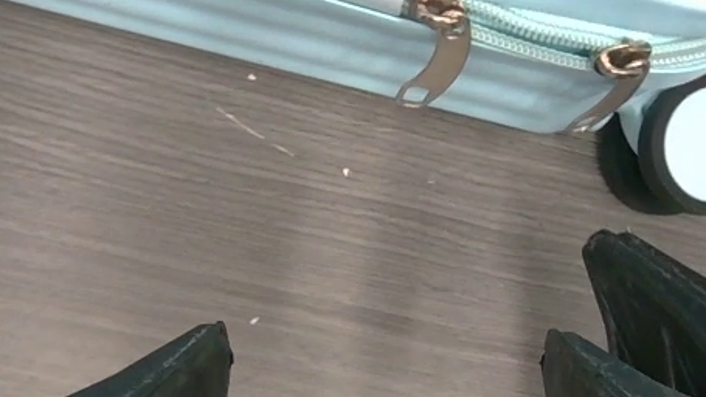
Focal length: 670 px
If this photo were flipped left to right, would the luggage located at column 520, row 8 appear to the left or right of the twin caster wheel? Right
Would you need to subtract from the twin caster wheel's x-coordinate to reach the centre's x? Yes
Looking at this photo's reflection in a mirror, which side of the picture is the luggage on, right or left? Left
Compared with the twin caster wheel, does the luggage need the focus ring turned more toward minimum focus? Yes
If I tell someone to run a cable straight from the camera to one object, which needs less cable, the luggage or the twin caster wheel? The luggage
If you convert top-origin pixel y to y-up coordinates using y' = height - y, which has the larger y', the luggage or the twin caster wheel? The luggage
